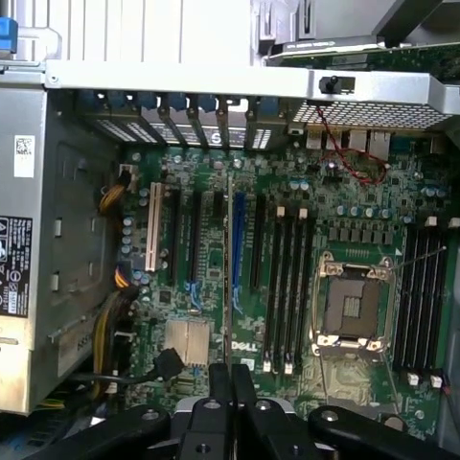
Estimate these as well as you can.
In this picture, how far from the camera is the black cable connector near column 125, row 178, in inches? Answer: 12.7
